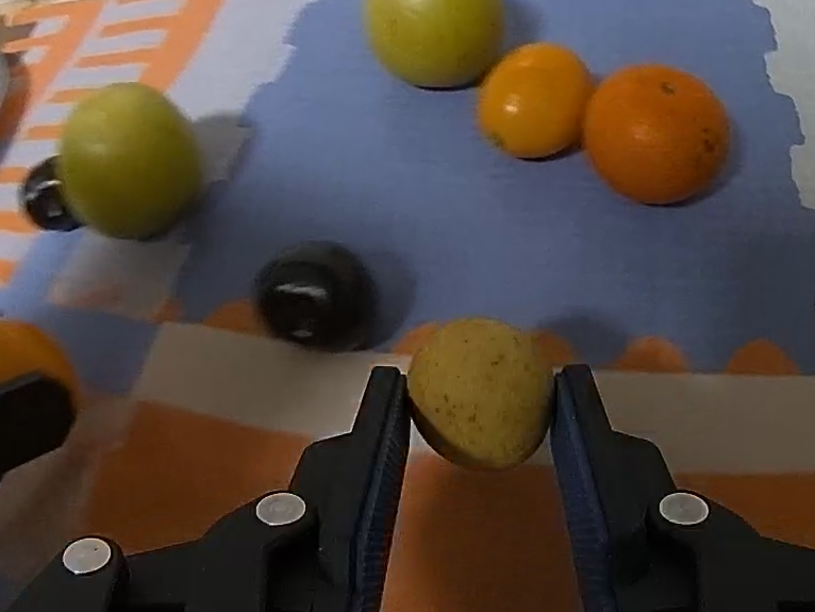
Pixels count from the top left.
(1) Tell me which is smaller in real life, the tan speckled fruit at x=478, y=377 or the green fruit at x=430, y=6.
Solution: the tan speckled fruit
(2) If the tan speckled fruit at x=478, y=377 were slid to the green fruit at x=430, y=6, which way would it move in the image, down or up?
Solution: up
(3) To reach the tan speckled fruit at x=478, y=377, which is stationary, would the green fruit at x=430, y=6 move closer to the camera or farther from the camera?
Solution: closer
